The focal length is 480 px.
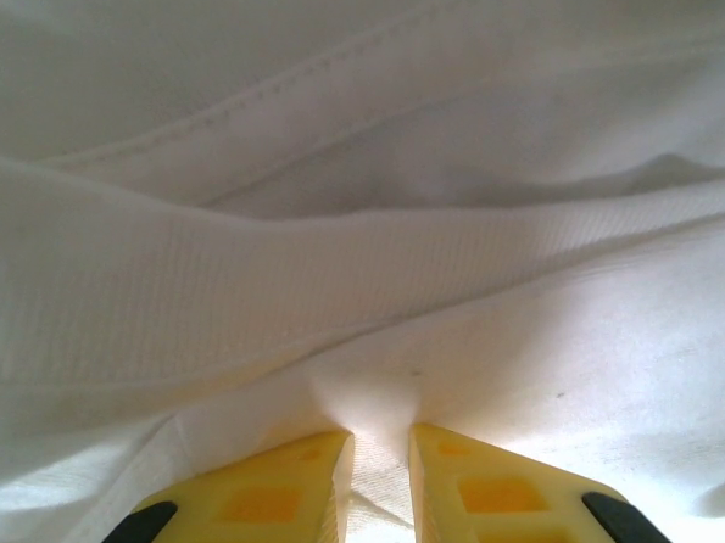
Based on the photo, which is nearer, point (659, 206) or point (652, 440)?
point (659, 206)

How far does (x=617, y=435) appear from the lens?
0.317 ft

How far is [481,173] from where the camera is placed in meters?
0.064

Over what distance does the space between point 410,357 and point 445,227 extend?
0.081 ft

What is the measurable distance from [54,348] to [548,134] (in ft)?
0.251

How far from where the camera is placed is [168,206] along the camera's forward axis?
6.3cm

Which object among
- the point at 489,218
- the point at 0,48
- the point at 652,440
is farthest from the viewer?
the point at 652,440

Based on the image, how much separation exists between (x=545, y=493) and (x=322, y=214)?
0.161ft

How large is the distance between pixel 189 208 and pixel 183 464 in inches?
1.98

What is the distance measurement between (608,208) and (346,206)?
0.039 metres

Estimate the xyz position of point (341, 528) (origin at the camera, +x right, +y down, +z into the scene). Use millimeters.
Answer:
(-4, 45, 82)

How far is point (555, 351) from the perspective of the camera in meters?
0.084

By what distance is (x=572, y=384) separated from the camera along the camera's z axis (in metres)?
0.088

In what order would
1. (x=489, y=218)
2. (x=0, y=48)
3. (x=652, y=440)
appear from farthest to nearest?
(x=652, y=440) → (x=489, y=218) → (x=0, y=48)

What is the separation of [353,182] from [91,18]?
0.034 meters

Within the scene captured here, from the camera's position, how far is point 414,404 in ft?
0.285

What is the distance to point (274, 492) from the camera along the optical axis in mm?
69

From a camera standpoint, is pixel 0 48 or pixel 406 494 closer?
pixel 0 48

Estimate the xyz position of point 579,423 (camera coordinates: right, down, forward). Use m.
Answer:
(0.043, 0.030, 0.093)

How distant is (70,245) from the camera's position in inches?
2.47

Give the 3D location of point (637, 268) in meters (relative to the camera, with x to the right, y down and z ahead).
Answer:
(0.046, -0.001, 0.077)

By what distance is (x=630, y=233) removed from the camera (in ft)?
0.241
